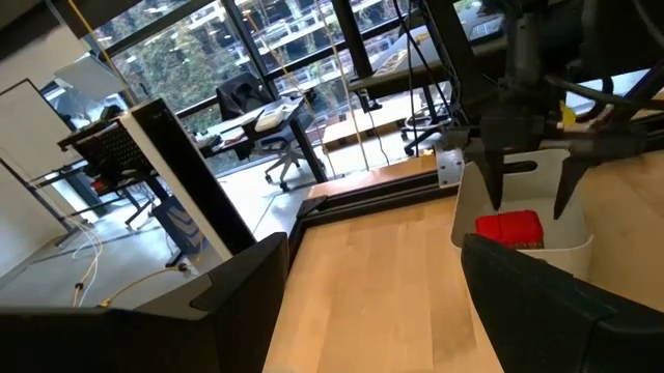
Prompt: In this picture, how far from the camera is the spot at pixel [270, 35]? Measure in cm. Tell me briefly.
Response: Looks like 311 centimetres.

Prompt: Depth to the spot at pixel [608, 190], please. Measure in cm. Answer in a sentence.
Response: Its depth is about 46 centimetres.

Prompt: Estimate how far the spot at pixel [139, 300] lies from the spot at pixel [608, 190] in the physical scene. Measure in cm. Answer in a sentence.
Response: I'd say 283 centimetres.

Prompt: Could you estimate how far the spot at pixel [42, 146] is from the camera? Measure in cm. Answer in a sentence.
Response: It's 344 centimetres away.

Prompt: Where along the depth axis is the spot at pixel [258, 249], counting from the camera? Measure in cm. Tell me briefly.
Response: Roughly 9 centimetres.

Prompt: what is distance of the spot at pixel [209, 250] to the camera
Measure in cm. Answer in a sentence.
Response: That's 271 centimetres.

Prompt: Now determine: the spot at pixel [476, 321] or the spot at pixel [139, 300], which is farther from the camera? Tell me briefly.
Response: The spot at pixel [139, 300], I'd say.

